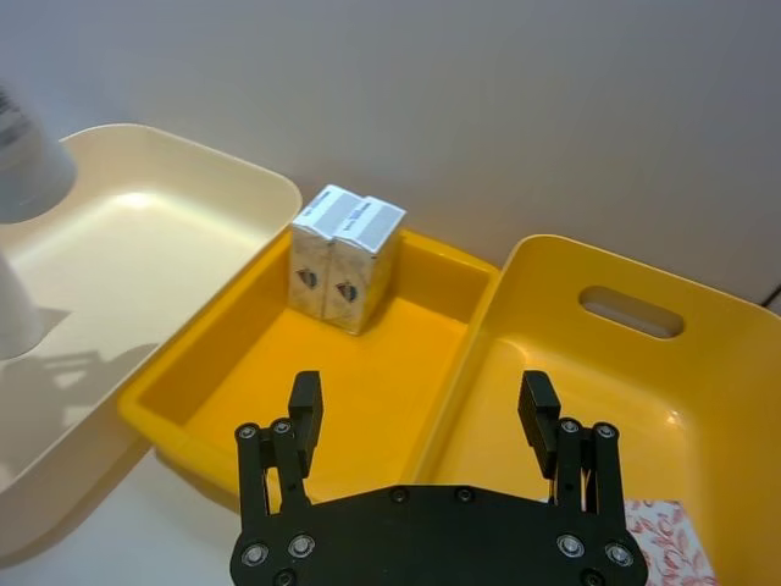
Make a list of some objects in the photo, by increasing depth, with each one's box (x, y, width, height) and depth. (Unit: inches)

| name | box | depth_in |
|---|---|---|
| red patterned white box | [625, 501, 94, 85] | 11.3 |
| small white box | [323, 197, 82, 136] | 13.7 |
| small white box | [288, 184, 74, 135] | 14.1 |
| yellow plastic bin | [415, 236, 366, 350] | 15.1 |
| yellow plastic bin | [120, 232, 379, 269] | 15.1 |
| cream plastic bin | [0, 125, 300, 432] | 19.3 |

